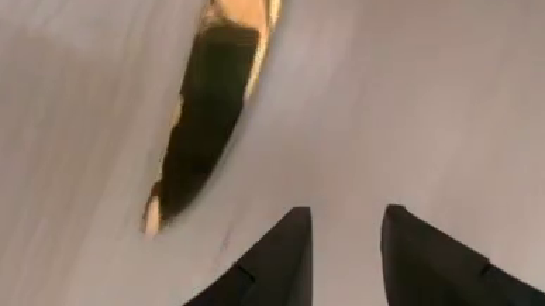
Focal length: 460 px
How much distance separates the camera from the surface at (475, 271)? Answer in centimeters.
7.0
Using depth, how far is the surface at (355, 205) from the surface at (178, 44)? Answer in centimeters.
6.9
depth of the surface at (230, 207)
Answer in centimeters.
13.2
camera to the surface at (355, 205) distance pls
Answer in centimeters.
13.8
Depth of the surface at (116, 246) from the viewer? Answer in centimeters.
12.8
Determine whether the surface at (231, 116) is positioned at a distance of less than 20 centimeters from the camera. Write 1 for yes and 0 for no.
1
